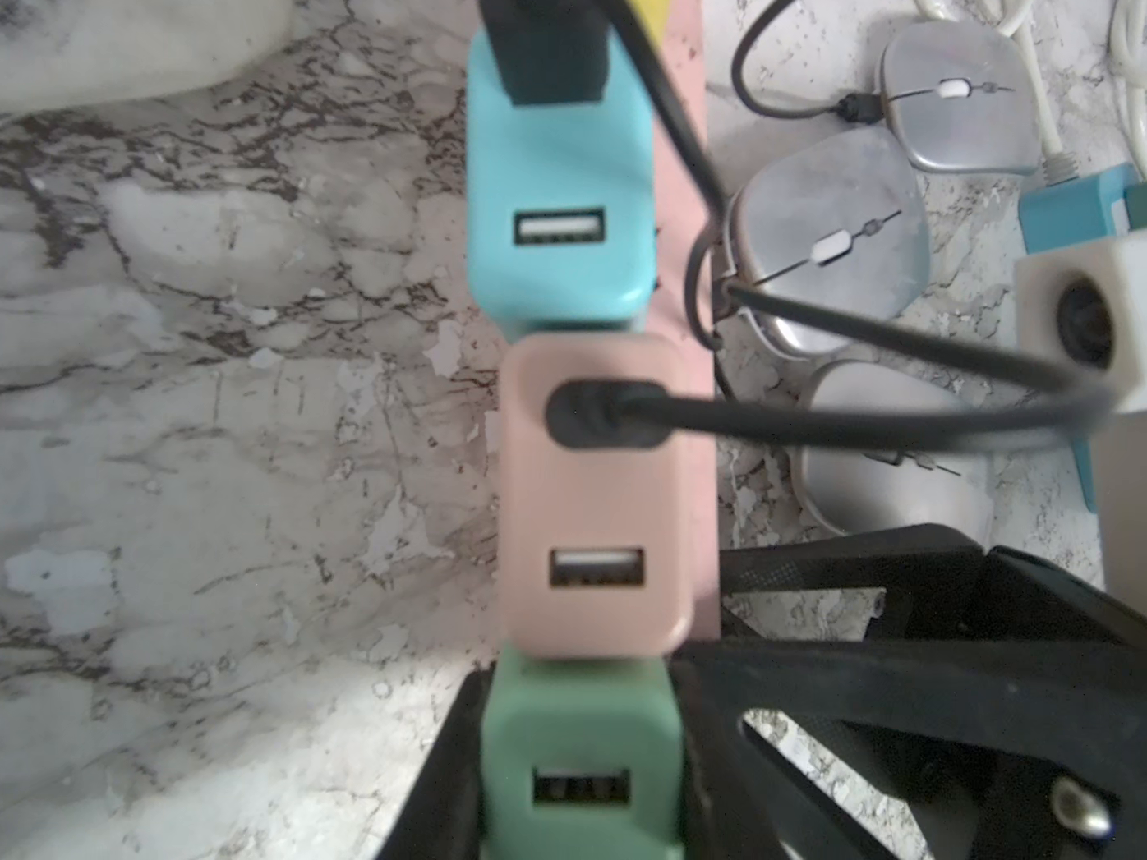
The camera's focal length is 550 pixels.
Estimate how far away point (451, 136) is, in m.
0.139
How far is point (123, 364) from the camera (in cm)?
10.6
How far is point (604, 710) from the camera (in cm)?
6.5
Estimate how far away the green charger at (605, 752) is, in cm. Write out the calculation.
Physical size ≈ 2.4 cm
Opposite edges: (481, 752), (684, 752)
Size in pixels = 684 − 481 = 203 px
Depth = focal length × physical size / size in pixels = 550 × 2.4 / 203 = 6.5 cm
